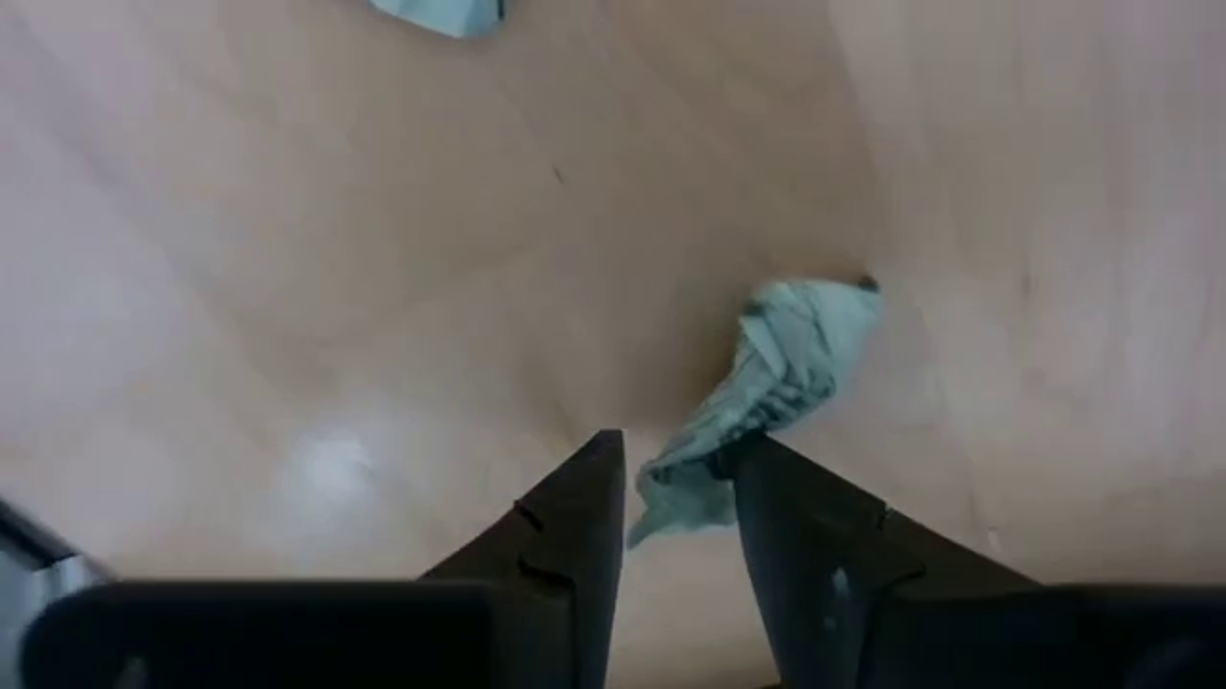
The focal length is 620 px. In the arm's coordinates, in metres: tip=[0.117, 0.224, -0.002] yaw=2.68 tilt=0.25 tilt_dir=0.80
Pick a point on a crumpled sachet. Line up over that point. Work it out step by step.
Crumpled sachet: at (769, 391)
Going straight down, the gripper lands at: (677, 453)
Error right in the picture ≈ 0.014 m
Error up in the picture ≈ 0.012 m
Picture right, in the arm's axes = (cos(yaw), sin(yaw)) = (cos(2.68), sin(2.68)) = (-0.895, 0.445)
Picture up, in the arm's axes = (-sin(yaw), cos(yaw)) = (-0.445, -0.895)
Move = error right × picture right + error up × picture up = 0.014 × (-0.895, 0.445) + 0.012 × (-0.445, -0.895) = (-0.018, -0.005) m
Target = tip + move = (0.117, 0.224) + (-0.018, -0.005) = (0.099, 0.219) m
Length of the move = √((-0.018)² + (-0.005)²) = 0.019 m
Lined up to begin with (within 0.02 m)? 0.019 < 0.02, so yes
